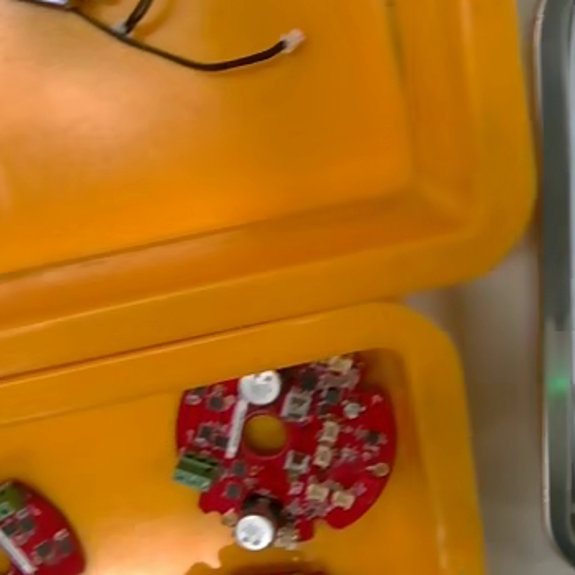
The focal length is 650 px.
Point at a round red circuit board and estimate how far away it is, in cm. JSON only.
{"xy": [336, 450], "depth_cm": 26.5}
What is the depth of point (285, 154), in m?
0.24
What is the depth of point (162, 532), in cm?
28.6
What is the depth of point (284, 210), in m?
0.25
